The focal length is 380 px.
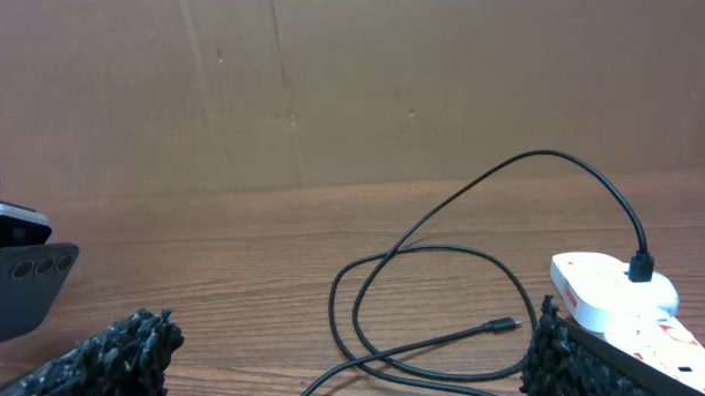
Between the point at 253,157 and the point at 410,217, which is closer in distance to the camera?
the point at 410,217

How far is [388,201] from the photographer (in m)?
0.57

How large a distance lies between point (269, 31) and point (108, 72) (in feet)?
0.95

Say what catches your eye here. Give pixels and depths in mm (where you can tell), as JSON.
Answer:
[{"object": "cable", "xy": [450, 247]}, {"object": "strip", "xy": [616, 291], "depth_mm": 277}, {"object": "cardboard wall", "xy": [356, 82], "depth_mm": 578}, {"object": "phone", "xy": [28, 282], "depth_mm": 260}]

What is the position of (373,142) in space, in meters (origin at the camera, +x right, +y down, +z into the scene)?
(0.035, -0.091, 0.615)

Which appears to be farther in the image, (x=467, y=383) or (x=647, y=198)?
(x=647, y=198)

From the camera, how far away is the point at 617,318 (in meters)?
0.27

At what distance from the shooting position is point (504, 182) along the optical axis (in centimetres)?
58.7

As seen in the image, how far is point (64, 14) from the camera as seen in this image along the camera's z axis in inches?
22.94

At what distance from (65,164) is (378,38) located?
62.3 centimetres

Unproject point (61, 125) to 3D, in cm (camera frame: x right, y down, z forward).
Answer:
(-52.1, -13.1, 66.5)

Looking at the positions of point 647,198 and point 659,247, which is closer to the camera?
point 659,247

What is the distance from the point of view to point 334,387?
0.964 ft

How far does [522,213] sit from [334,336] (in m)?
0.31

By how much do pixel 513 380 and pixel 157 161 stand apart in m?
0.65

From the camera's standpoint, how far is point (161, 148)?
66.3cm

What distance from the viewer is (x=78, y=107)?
647 mm

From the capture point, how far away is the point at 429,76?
0.56 m
